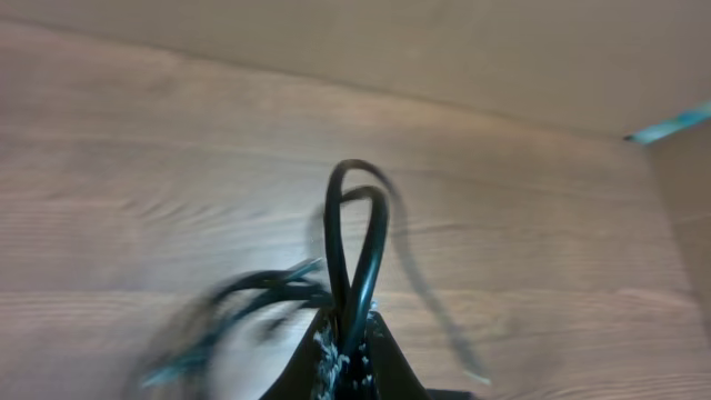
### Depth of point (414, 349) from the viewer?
55.1 cm, roughly.

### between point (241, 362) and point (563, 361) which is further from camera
Point (563, 361) is further.

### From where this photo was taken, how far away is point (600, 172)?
The camera is 84.4 cm from point (600, 172).

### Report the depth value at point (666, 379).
Somewhere near 70.2 cm.

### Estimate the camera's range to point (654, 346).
It's about 72.1 cm away.

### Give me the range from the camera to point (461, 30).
Estimated at 56.8 cm.

